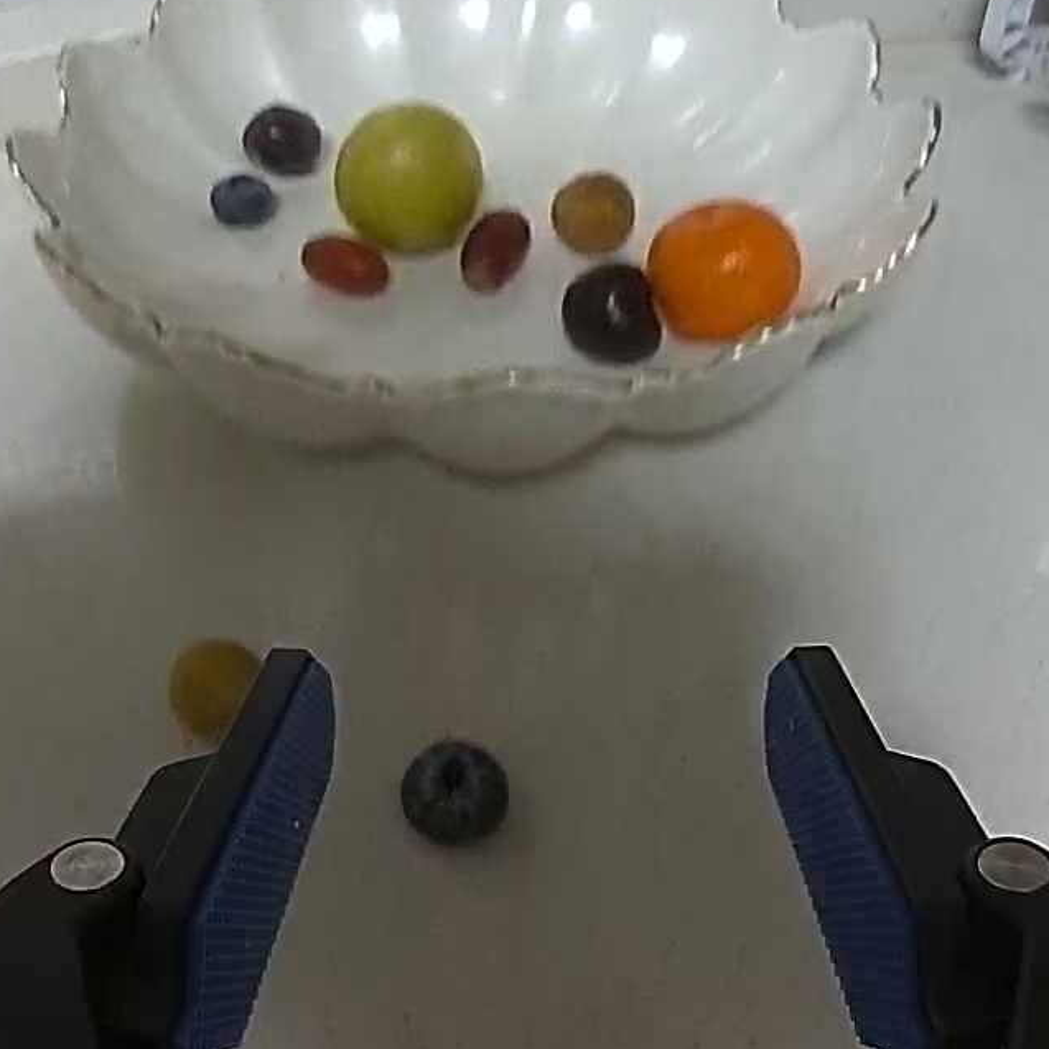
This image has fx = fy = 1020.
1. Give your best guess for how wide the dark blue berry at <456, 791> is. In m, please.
0.022 metres
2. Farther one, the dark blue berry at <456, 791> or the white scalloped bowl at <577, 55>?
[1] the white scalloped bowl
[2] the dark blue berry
1
